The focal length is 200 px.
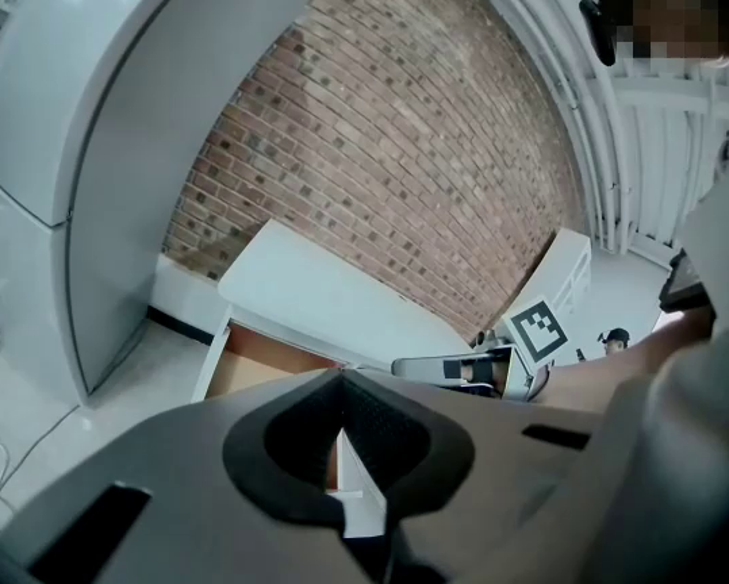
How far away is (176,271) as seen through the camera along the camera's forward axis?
0.682m

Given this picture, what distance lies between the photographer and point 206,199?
2.034 feet

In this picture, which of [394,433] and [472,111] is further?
[472,111]

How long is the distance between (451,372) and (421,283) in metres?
1.012

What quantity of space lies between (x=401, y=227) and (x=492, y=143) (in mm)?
735

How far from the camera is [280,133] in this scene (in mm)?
598

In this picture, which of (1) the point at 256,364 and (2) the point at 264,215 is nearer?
(1) the point at 256,364

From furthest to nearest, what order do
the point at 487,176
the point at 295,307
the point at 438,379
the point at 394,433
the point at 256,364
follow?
the point at 487,176 > the point at 256,364 > the point at 295,307 > the point at 438,379 > the point at 394,433

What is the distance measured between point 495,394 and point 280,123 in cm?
94.2

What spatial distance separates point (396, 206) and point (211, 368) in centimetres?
91.3

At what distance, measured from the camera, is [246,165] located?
0.617 meters

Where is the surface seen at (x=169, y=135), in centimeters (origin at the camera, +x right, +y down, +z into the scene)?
(-48.7, -39.2, 29.0)

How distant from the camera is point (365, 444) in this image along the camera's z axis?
0.301ft

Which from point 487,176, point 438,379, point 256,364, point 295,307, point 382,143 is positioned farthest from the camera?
point 487,176

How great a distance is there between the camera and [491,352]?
0.193 m

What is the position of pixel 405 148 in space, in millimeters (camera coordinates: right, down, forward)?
(194, -625, 772)

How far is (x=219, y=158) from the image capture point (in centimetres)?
56.5

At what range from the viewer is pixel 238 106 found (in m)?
0.490

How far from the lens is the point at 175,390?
0.599 m

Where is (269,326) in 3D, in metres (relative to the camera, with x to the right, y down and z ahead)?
(-0.180, 0.069, 0.367)

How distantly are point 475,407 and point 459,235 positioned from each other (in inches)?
47.11

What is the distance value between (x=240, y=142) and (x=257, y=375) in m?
0.807
